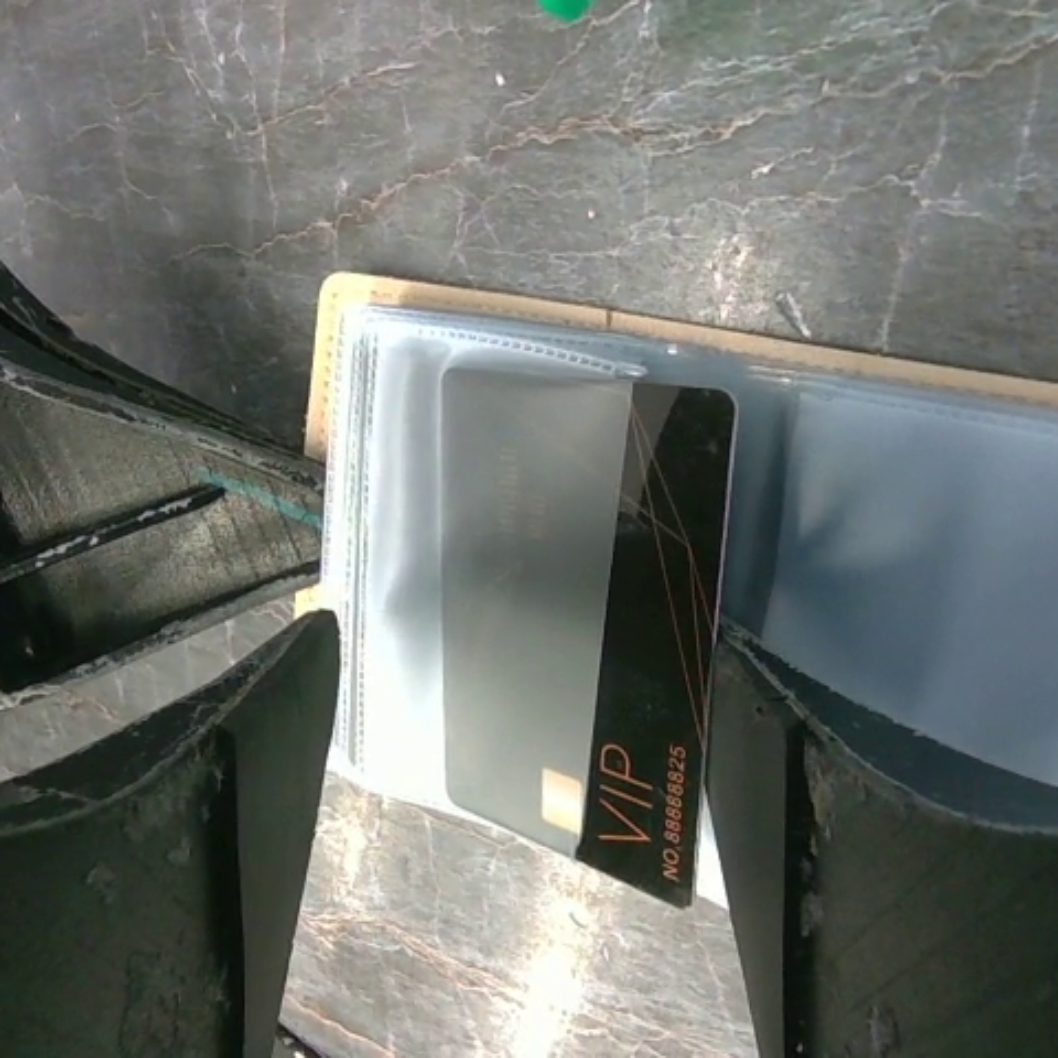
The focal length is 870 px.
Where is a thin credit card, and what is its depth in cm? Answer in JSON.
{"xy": [583, 486], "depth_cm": 13.6}
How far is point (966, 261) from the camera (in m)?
0.122
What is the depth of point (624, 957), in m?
0.182
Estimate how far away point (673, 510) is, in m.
0.128
